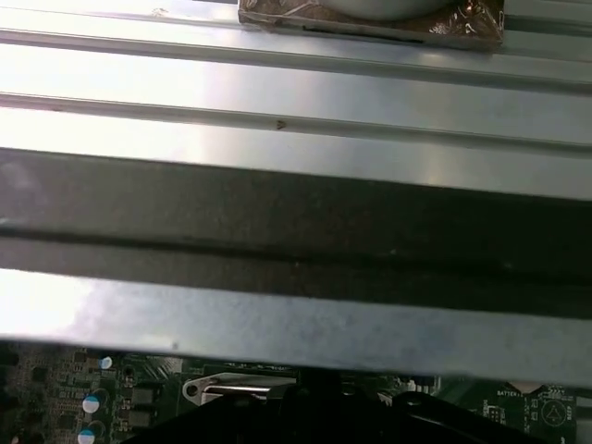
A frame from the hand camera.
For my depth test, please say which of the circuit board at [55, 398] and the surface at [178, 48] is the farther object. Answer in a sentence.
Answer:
The surface at [178, 48] is further away.
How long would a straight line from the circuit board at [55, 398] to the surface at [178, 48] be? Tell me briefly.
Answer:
~8.0 inches
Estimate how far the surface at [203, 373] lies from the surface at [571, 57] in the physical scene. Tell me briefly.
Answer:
About 11.1 inches.
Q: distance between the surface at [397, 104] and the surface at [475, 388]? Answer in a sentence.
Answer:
It's about 6.4 inches.
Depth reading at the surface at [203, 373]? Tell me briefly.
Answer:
Depth: 7.0 inches.
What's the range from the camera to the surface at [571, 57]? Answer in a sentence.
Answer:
Its depth is about 8.9 inches.
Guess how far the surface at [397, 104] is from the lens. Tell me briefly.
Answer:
8.7 inches.
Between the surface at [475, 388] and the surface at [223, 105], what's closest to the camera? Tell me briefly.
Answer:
Should be the surface at [475, 388].
